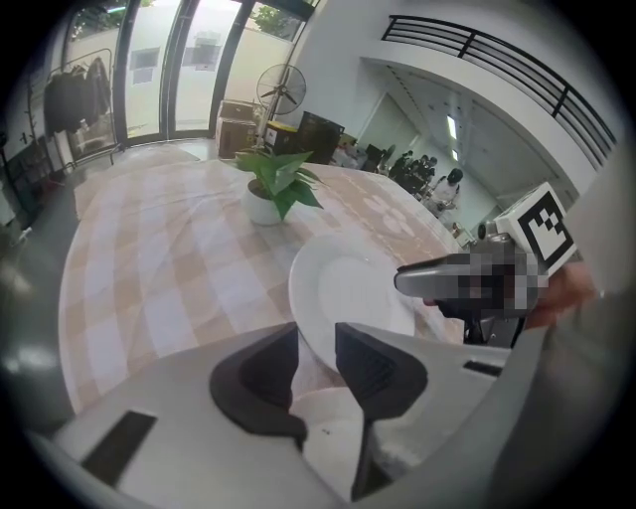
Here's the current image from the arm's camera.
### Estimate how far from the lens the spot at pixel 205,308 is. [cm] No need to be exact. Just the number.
10

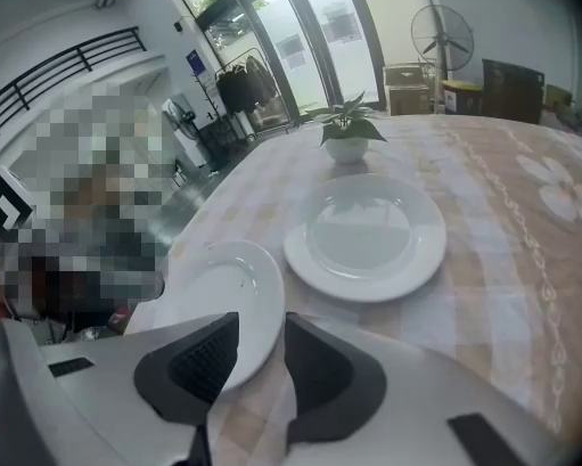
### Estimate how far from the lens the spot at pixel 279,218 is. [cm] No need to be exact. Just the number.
21

